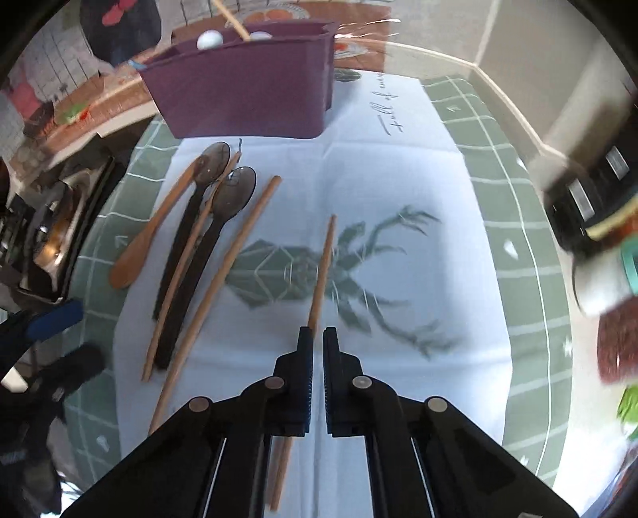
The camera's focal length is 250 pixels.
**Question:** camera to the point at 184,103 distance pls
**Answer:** ~17.1 centimetres.

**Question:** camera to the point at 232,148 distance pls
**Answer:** ~20.6 centimetres.

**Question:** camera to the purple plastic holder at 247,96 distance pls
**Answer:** ~16.5 centimetres.

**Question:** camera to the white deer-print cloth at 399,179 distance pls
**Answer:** ~18.8 centimetres.

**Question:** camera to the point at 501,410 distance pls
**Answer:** ~11.7 centimetres.

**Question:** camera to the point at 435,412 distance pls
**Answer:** ~6.1 centimetres.

